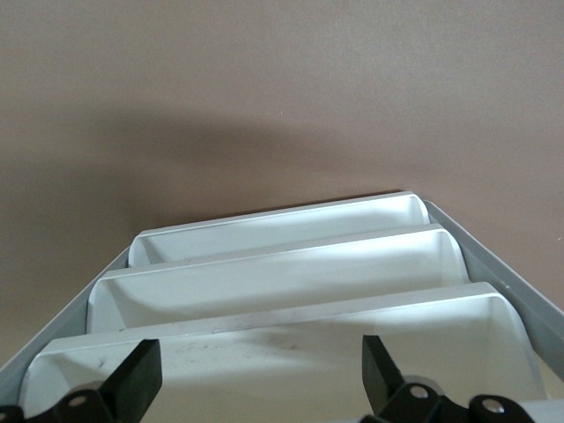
Q: which one closer to camera, the spot at (144, 400) or the spot at (448, 264)?
A: The spot at (144, 400).
Q: How far from the camera would you say the spot at (426, 354) is in mm? Roughly is fine. Say it as you would aloud.
A: One hundred seventy-nine millimetres.
Q: Depth estimate for the spot at (270, 14), please. Use mm. Roughly is fine. Say it as you would aloud.
A: Two hundred fifty-seven millimetres.
